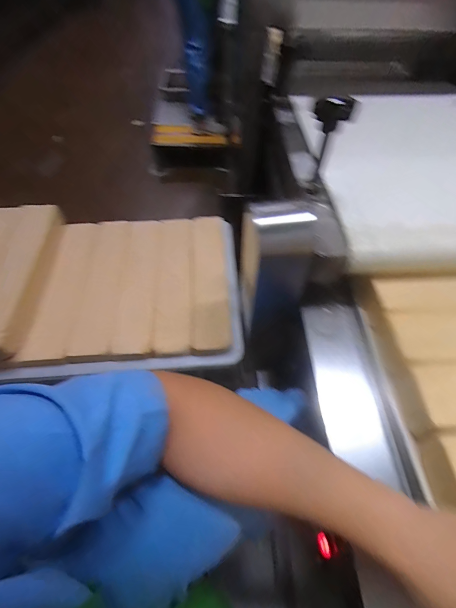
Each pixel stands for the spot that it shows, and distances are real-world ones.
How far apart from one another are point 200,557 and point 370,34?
42.35 inches

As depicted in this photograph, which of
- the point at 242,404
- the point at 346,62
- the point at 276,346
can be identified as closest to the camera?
the point at 242,404

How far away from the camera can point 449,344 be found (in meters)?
0.377

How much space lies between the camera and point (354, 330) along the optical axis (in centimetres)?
44.5

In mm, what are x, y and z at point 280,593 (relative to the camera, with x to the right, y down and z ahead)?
(152, 844, 824)

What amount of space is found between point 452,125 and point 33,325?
3.074 feet

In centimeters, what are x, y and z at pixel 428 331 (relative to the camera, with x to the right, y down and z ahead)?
(27.4, 3.8, 38.7)

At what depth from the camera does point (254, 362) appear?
0.657 meters

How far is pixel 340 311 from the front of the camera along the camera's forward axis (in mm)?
465

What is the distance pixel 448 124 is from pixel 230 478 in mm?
786

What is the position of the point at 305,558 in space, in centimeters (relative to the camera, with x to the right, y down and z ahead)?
(22.6, 74.0, 82.0)

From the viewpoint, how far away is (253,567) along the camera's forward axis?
856 mm

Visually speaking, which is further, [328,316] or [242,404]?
[328,316]

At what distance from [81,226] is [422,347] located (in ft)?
2.334

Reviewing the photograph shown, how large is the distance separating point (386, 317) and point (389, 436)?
6.13 inches

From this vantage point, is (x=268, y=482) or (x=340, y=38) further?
(x=340, y=38)

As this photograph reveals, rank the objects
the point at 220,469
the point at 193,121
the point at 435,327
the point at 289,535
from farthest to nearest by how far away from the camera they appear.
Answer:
1. the point at 193,121
2. the point at 289,535
3. the point at 435,327
4. the point at 220,469

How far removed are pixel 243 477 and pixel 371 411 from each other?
24.4 centimetres

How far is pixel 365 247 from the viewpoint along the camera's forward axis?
0.415 metres

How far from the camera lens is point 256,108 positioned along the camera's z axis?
838mm

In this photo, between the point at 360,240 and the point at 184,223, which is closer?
the point at 360,240

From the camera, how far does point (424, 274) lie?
1.405 ft

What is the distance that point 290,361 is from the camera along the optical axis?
651mm
